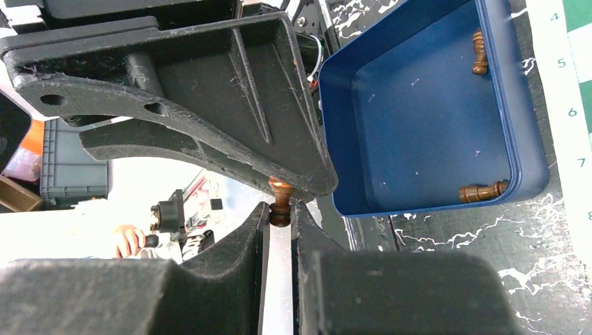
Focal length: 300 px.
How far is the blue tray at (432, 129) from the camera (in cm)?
28.4
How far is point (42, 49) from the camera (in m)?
0.10
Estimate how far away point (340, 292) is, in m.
0.03
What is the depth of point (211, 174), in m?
0.83
